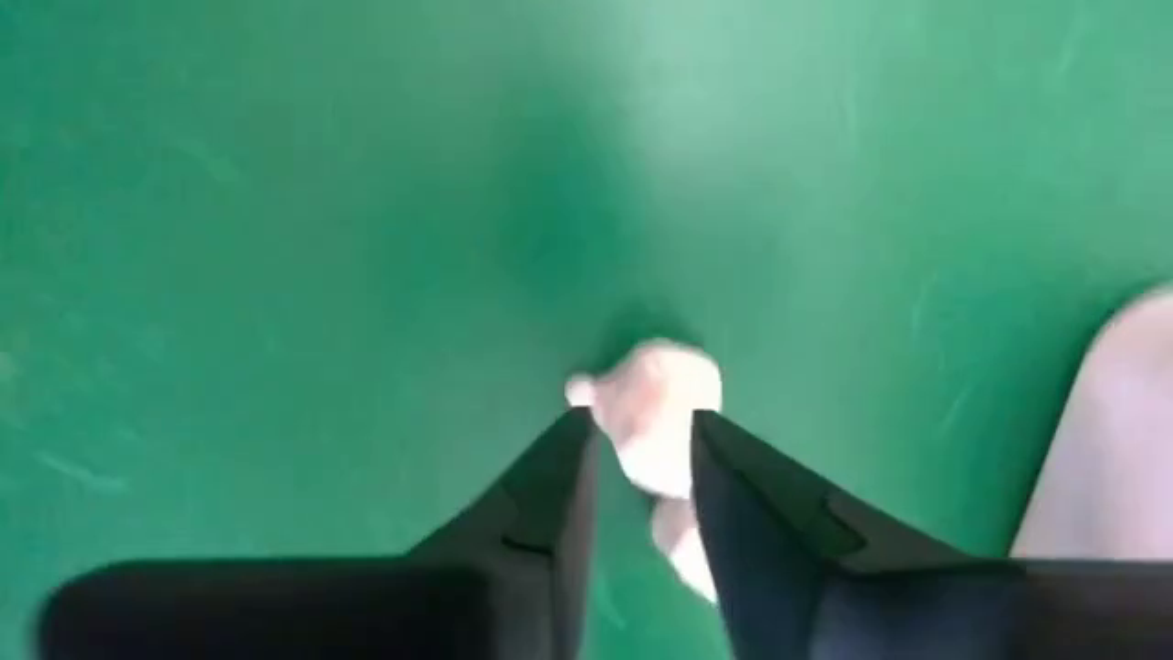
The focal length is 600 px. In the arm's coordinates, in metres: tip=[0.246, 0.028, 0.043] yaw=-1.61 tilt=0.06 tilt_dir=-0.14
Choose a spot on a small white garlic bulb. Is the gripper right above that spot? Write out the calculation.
Small white garlic bulb: at (649, 398)
Going straight down, the gripper lands at: (629, 362)
Error right in the image: about 0.004 m
Error up in the image: about -0.006 m
Image right, in the arm's axes = (cos(yaw), sin(yaw)) = (cos(-1.61), sin(-1.61)) = (-0.039, -0.999)
Image up, in the arm's axes = (-sin(yaw), cos(yaw)) = (0.999, -0.039)
Move = error right * image right + error up * image up = 0.004 * (-0.039, -0.999) + (-0.006) * (0.999, -0.039) = (-0.006, -0.004) m
New position = tip + move = (0.246, 0.028) + (-0.006, -0.004) = (0.240, 0.024) m
Length of the move = sqrt((-0.006)^2 + (-0.004)^2) = 0.007 m
Lined up (within 0.02 m)? 0.007 < 0.02, so yes
